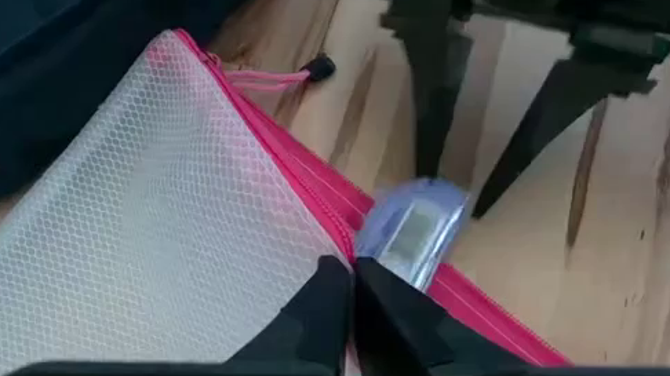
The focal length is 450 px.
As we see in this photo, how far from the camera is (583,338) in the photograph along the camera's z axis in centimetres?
20.4

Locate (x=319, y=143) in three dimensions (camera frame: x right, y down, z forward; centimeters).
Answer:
(-1.0, -2.5, 25.6)

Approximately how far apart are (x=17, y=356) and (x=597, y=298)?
28.4 cm

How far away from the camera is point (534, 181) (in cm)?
23.7

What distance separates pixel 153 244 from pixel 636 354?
230mm

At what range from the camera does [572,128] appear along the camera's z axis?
249mm

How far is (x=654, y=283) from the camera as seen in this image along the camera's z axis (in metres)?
0.211

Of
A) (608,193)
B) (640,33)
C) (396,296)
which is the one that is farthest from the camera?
(608,193)

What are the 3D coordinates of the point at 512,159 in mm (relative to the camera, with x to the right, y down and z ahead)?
(76, -12, 199)

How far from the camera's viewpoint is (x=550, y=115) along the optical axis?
7.33 inches

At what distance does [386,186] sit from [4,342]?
0.215 meters

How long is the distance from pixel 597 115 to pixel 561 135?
2.3cm

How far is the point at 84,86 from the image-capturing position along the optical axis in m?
0.246

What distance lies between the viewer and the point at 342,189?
0.237 m

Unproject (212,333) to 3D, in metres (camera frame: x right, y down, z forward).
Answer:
(-0.058, 0.069, 0.204)

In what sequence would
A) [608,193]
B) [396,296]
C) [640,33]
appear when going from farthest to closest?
[608,193]
[640,33]
[396,296]

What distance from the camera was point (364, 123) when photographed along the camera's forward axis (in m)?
0.259

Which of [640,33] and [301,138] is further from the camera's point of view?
[301,138]

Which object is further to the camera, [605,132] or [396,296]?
[605,132]

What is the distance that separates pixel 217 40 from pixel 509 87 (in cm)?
18.4

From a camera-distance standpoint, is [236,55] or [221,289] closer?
[221,289]

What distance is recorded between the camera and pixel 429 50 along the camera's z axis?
0.195 m

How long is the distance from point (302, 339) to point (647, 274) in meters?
0.210
